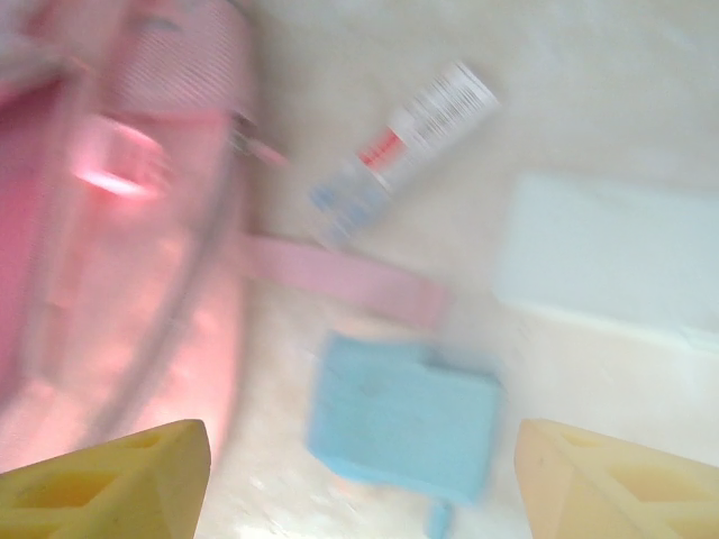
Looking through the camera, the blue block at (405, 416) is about 17.7 cm away.
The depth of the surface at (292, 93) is 29.5 cm.
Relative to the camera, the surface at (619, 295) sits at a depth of 19.0 cm.
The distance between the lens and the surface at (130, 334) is 20.9 cm.
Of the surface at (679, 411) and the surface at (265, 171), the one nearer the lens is the surface at (679, 411).
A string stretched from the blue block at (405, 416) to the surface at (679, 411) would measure 12.5 cm.
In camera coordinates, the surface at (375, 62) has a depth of 27.9 cm.
